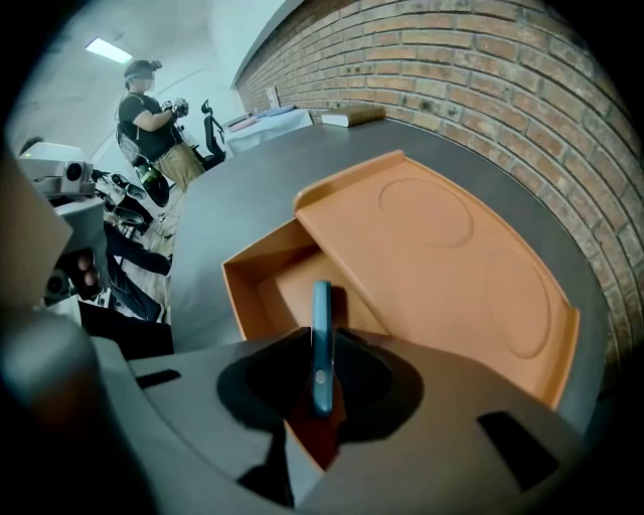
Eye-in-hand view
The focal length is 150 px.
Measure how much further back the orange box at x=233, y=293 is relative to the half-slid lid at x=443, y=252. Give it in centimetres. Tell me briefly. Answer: By about 2.5 centimetres.
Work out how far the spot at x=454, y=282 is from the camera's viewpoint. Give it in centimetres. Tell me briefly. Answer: Around 7.0 centimetres.
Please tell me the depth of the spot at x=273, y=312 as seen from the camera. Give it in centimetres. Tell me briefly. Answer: Around 13.9 centimetres.
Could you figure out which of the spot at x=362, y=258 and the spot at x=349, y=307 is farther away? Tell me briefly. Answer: The spot at x=349, y=307.
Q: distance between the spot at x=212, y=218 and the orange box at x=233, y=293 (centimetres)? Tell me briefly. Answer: Around 24.0 centimetres.
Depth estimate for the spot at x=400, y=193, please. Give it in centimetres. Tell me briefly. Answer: 11.1 centimetres.
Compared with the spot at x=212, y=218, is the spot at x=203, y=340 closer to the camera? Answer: yes
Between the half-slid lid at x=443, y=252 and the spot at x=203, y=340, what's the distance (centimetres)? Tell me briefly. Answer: About 24.5 centimetres, straight-line.
